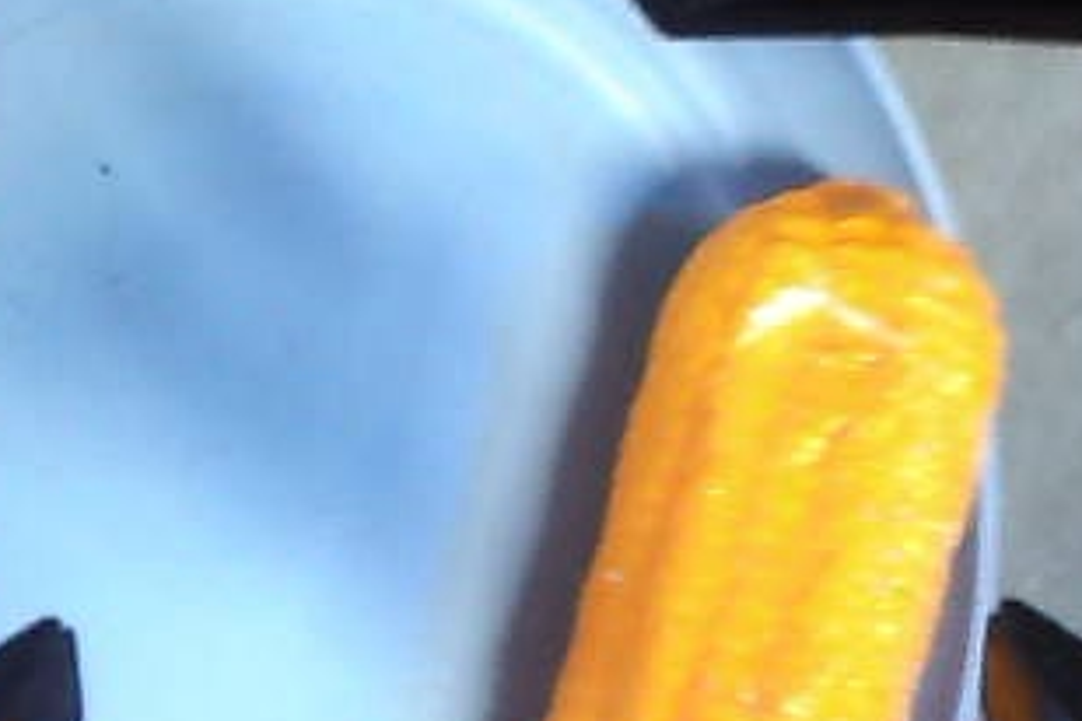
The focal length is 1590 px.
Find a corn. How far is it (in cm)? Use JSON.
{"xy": [765, 624], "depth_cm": 21.9}
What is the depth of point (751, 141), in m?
0.254
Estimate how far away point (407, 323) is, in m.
0.241
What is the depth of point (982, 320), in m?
0.226
